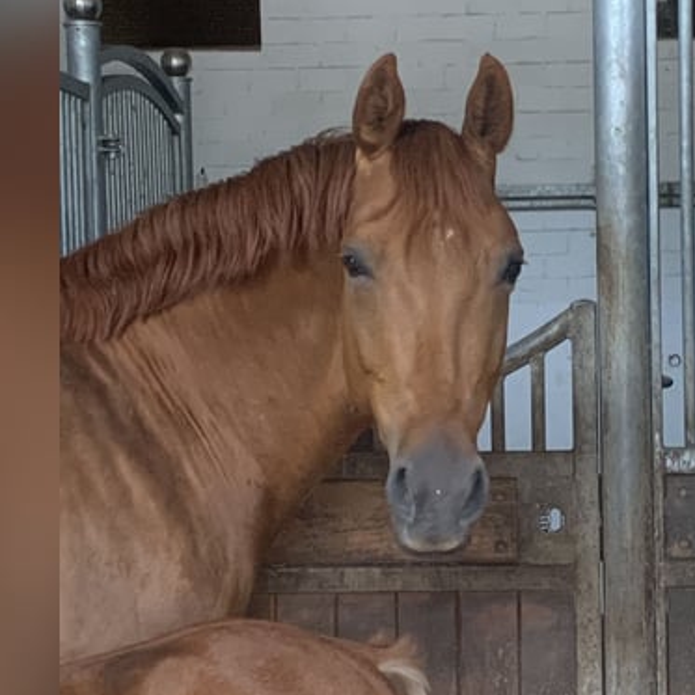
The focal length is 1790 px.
**Range to the light brown horse at 278,358 in cm? Say it as you would aloud.**
Two hundred eighty-four centimetres.

**Guess how far the wooden plank at 371,533 is from the lens. Use cm. Say it as you would aloud.**
Three hundred sixteen centimetres.

**distance camera the point at 367,582
Use cm. Say it as you would aloud.**
Three hundred seventeen centimetres.

**Let me know the depth of the point at 597,535. Use cm. Say it as you would aloud.**
Three hundred sixteen centimetres.

**how far away is the point at 338,507 from the camera in this shot
Use cm. Say it as you would aloud.**
Three hundred sixteen centimetres.

**From where this photo was taken, how far away is the point at 502,613 in cm? Say it as you would aloud.**
Three hundred nineteen centimetres.

